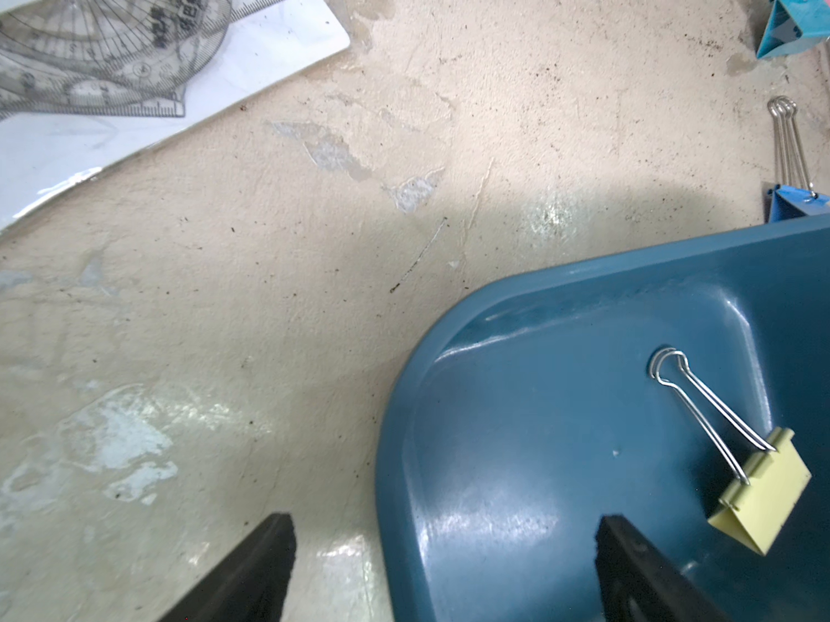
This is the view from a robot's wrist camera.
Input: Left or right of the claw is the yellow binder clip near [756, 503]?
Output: right
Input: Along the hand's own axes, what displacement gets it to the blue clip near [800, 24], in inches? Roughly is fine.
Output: right 8 / up 5 / forward 9
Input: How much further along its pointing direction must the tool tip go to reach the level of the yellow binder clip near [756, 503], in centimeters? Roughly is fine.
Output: 6
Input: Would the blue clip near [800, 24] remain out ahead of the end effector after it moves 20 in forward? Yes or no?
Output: no
